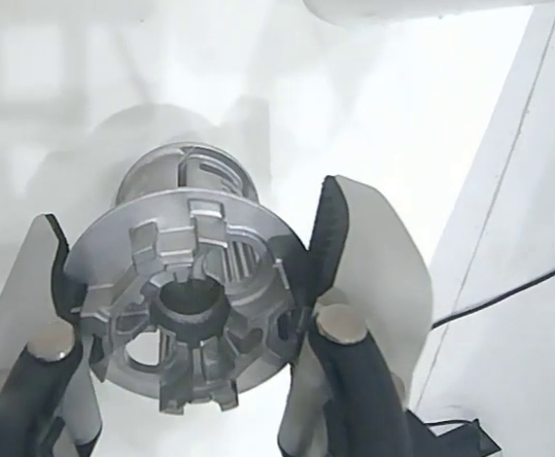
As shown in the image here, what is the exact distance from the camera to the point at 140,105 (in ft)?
0.536

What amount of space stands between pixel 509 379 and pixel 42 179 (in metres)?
1.106

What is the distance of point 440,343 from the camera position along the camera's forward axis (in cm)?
101.2

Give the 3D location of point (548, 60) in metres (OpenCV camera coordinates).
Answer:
(0.448, -0.272, 0.877)

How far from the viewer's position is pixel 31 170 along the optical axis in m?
0.160

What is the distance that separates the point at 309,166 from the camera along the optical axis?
187mm

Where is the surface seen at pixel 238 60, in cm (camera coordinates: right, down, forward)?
(-1.4, -5.4, 16.7)

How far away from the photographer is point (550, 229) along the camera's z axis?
99.0cm

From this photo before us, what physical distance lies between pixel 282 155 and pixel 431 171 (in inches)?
2.39

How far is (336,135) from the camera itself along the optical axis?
186mm

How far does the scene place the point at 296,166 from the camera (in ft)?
0.610

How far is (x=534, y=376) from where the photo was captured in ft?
3.556

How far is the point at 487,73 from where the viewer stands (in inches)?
7.63

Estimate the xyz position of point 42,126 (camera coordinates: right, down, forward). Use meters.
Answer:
(-0.079, -0.031, 0.156)

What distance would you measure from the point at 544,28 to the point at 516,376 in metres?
0.663
